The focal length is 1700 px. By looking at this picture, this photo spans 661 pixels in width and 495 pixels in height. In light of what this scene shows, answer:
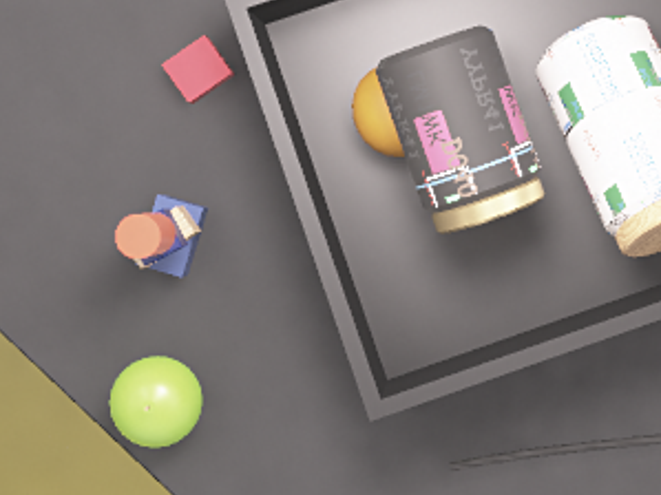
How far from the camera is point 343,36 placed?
1.258 meters

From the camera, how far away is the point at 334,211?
49.71 inches

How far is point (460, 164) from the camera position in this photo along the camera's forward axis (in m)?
1.107

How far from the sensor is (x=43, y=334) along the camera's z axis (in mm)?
1284

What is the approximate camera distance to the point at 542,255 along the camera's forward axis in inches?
49.33

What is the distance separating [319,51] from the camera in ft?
4.132

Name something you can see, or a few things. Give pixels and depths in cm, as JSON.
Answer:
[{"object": "block", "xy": [197, 69], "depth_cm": 124.8}]

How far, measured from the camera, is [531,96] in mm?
1249

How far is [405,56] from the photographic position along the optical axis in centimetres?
110.9
